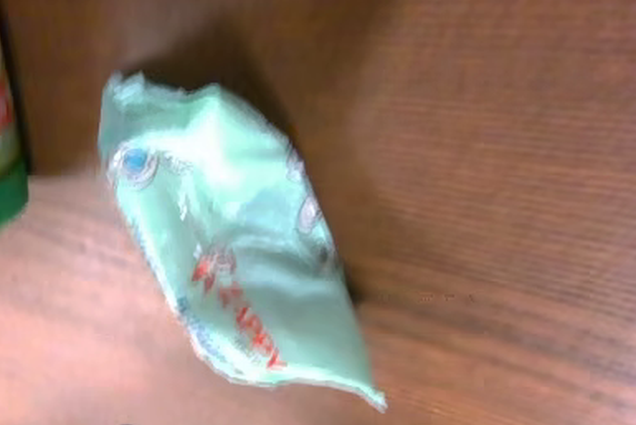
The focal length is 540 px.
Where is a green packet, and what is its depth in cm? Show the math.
Position in the image: (204, 171)
Edges: (158, 282), (320, 210)
Span in pixels = √((320 − 158)² + (282 − 210)²) = 177 px
Real span ≈ 5.5 cm
Distance = focal length × real span / span in pixels = 540 × 5.5 / 177 = 16.8 cm
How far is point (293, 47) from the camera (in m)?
0.16
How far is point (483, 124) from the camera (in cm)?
13.9
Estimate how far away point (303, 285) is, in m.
0.17
